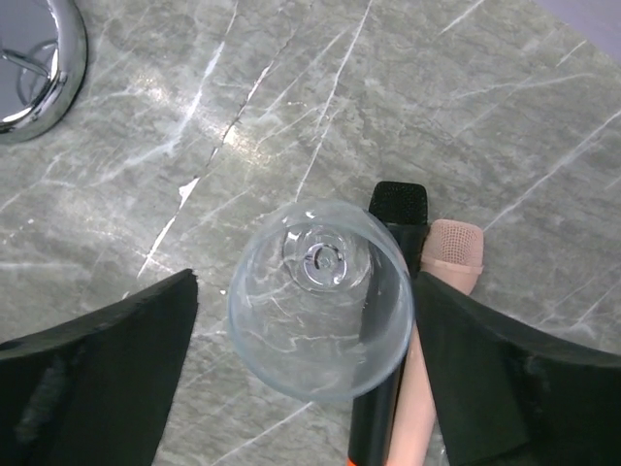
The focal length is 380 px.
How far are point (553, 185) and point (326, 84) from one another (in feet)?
0.686

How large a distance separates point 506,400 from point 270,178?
26.9cm

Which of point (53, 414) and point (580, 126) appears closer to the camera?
point (53, 414)

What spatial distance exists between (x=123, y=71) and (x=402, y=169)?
0.801 feet

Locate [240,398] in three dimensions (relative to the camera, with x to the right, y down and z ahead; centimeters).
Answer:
(-6.8, 14.8, 33.6)

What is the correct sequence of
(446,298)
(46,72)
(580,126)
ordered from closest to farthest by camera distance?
(446,298), (46,72), (580,126)

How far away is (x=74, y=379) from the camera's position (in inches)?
2.92

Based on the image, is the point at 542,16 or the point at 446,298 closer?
the point at 446,298

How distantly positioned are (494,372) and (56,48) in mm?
364

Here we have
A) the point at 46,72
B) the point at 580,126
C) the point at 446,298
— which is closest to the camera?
the point at 446,298

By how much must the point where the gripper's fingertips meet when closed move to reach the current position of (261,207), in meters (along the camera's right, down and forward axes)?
(-0.042, -0.038, 0.172)

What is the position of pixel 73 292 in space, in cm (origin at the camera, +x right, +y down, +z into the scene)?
(-21.1, 5.3, 32.7)

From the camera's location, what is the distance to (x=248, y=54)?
311 mm

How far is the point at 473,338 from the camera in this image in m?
0.087

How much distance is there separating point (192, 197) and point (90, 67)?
13.5 cm

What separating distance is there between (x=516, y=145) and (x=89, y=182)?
360mm

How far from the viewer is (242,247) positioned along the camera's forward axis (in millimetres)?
324

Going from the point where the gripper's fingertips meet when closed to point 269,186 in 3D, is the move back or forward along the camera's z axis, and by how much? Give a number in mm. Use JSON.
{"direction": "forward", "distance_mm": 171}

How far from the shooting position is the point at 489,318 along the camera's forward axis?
9.4 cm

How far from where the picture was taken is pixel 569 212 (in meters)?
0.322

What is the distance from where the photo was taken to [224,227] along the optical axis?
1.059 ft

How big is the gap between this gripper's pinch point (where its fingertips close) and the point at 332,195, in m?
0.179

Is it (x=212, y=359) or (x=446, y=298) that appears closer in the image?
(x=446, y=298)

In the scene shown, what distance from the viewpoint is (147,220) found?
32.2 cm

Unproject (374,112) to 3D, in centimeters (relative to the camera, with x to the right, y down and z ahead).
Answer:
(4.6, -9.8, 31.5)

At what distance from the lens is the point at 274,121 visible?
0.316 m

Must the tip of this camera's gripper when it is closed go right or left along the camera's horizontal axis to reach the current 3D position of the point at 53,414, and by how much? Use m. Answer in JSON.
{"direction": "left", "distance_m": 0.043}
